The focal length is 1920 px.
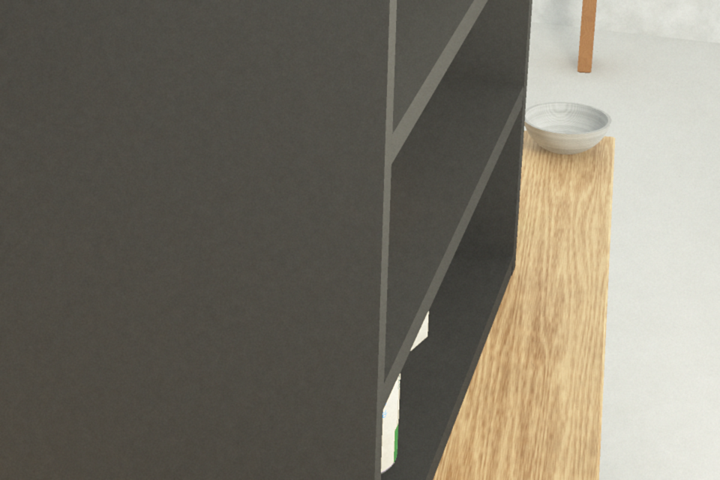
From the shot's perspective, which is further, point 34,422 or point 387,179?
point 34,422

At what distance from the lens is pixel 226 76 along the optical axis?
985 millimetres

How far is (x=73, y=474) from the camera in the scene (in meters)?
1.110

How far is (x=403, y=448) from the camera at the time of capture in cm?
128.2

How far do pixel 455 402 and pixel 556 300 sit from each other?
21.7cm

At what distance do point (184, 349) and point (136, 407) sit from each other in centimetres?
5.0

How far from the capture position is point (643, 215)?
3.527 metres

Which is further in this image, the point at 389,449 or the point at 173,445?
the point at 389,449

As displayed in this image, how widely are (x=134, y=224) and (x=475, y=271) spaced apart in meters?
0.544

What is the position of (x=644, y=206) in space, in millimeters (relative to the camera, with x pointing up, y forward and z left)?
(62, 3565, -527)

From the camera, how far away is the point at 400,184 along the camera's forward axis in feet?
4.308

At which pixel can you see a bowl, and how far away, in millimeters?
[566, 126], 1845 millimeters

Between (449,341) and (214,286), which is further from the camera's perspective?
(449,341)

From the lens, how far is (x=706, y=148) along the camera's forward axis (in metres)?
3.833

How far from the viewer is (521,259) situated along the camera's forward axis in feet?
5.229

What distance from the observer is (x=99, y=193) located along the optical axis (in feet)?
3.381

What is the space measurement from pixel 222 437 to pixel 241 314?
0.261 ft

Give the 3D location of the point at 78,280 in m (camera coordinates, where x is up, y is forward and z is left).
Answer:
(-0.022, 1.056, 0.155)
